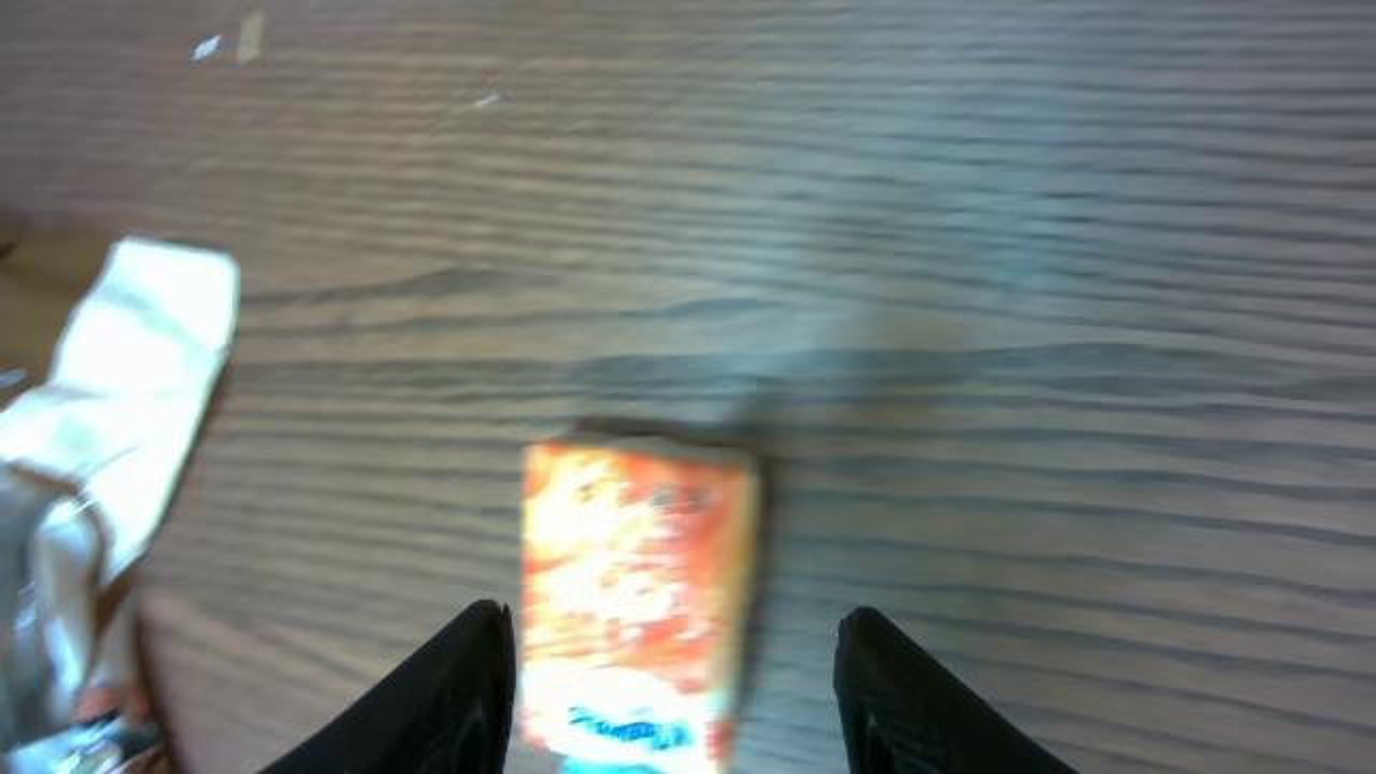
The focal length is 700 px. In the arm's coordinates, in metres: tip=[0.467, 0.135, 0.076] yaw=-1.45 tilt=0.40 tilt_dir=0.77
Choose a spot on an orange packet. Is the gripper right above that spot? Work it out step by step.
Orange packet: pixel (641, 504)
Where the gripper would land: (747, 517)
Gap right in the picture ≈ -0.023 m
Gap up in the picture ≈ 0.002 m
Picture right, in the arm's axes = (cos(yaw), sin(yaw)) = (cos(-1.45), sin(-1.45)) = (0.121, -0.993)
Picture up, in the arm's axes = (-sin(yaw), cos(yaw)) = (0.993, 0.121)
Move = gap right · picture right + gap up · picture up = -0.023 · (0.121, -0.993) + 0.002 · (0.993, 0.121) = (-0.001, 0.023) m
New position = tip + move = (0.467, 0.135) + (-0.001, 0.023) = (0.466, 0.158) m
Length of the move = √((-0.001)² + 0.023²) = 0.023 m
Lined up (within 0.02 m)? 0.023 ≥ 0.02, so no
